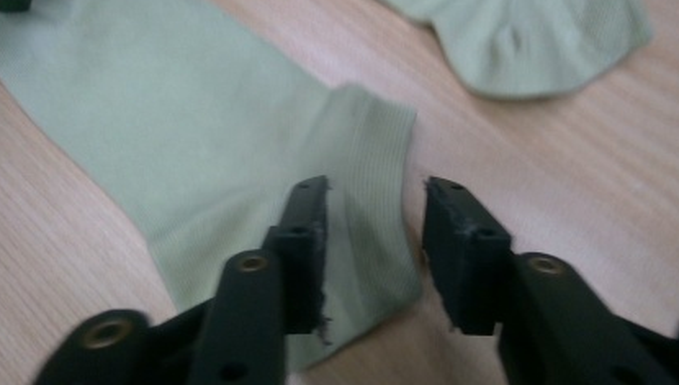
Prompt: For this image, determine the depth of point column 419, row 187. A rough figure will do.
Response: 0.10 meters, roughly.

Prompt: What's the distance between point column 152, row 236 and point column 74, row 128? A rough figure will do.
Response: My estimate is 0.05 meters.

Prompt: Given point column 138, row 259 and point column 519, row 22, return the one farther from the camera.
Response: That would be point column 519, row 22.

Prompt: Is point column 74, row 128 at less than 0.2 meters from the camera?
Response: Yes

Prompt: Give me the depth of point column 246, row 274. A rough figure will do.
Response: Roughly 0.07 meters from the viewpoint.

